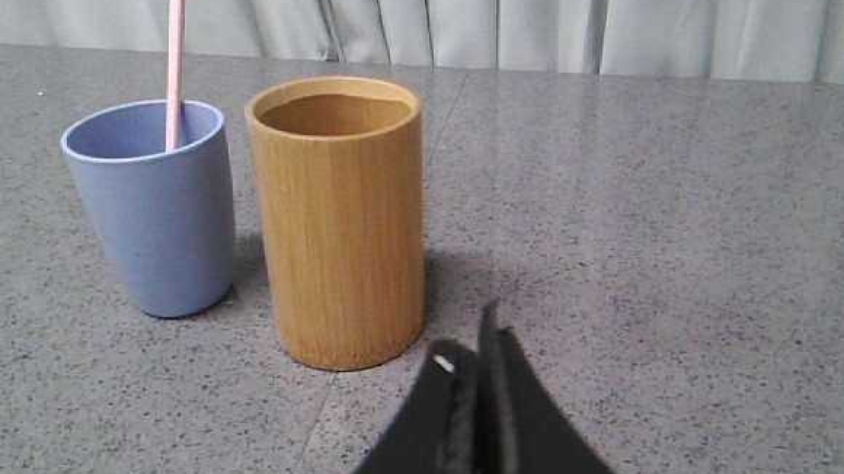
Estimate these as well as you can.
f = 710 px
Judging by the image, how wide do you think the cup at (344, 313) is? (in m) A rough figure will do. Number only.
0.08
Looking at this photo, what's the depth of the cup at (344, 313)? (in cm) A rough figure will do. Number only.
35
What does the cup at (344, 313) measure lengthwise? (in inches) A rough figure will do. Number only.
6
